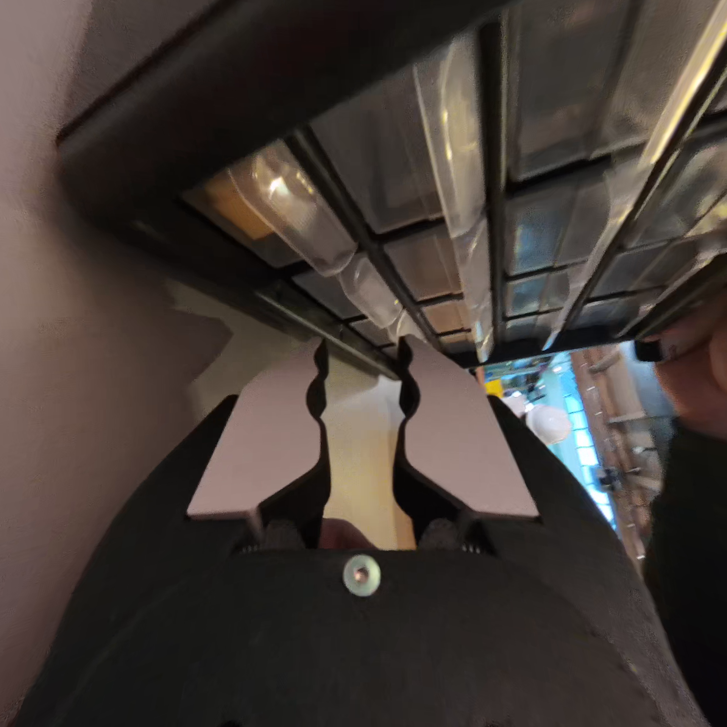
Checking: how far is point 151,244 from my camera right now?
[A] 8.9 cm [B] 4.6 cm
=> A
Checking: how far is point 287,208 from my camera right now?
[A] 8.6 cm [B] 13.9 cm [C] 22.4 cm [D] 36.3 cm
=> A
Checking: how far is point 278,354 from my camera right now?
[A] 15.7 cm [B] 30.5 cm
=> A
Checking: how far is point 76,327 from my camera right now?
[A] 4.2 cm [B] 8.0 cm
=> B
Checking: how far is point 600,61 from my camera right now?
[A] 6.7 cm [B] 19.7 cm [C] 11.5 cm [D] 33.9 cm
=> A
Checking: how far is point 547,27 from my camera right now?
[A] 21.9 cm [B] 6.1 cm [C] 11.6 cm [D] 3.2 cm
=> B
